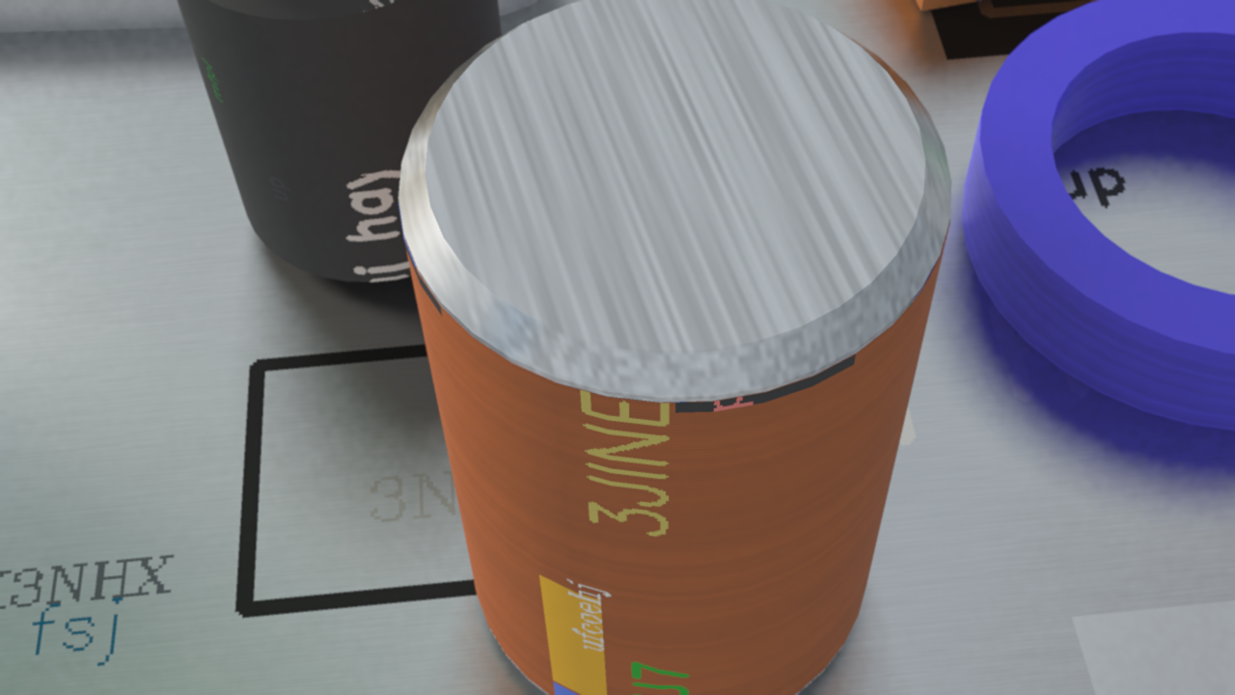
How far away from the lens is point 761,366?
7.20 inches

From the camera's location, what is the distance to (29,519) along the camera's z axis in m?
0.298

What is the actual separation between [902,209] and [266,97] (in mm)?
139

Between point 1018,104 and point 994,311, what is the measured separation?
0.147ft

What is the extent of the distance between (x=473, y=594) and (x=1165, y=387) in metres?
0.141

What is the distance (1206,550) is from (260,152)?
19.8 cm

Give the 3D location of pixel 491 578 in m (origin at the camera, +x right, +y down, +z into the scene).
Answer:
(-0.021, 0.038, 0.250)

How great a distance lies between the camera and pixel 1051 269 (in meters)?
0.299

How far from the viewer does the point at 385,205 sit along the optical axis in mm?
306

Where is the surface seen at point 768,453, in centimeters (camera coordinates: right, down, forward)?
(1.9, 1.4, 19.6)

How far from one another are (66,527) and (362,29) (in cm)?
11.4

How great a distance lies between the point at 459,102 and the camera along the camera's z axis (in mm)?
208

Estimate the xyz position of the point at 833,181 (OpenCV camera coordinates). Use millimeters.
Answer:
(28, -21, 198)

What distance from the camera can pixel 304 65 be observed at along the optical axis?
10.82 inches

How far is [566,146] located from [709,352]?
0.127 feet

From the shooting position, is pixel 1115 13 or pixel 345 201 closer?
pixel 345 201

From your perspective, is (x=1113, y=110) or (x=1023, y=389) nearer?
(x=1023, y=389)

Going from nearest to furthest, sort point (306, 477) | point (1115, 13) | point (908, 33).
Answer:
point (306, 477)
point (1115, 13)
point (908, 33)

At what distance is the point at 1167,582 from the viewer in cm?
28.4

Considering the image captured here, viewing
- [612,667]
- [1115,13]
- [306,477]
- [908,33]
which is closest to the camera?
[612,667]

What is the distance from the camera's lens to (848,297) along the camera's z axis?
186 mm

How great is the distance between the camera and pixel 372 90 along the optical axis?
282mm
